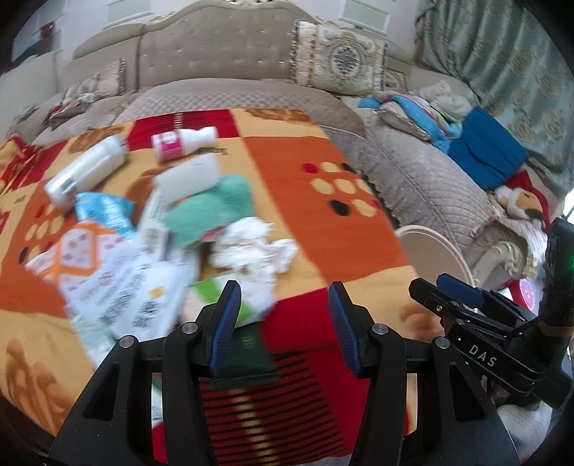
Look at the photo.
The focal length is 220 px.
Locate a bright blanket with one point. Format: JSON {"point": [287, 186]}
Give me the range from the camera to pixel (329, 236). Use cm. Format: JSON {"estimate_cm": 27.0}
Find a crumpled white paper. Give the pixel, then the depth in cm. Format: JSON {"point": [255, 247], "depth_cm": 20.5}
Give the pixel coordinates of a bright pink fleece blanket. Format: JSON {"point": null}
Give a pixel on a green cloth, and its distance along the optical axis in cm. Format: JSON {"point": [212, 208], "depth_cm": 18.9}
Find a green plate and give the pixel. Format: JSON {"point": null}
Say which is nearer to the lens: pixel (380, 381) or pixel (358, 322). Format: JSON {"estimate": "pixel (380, 381)"}
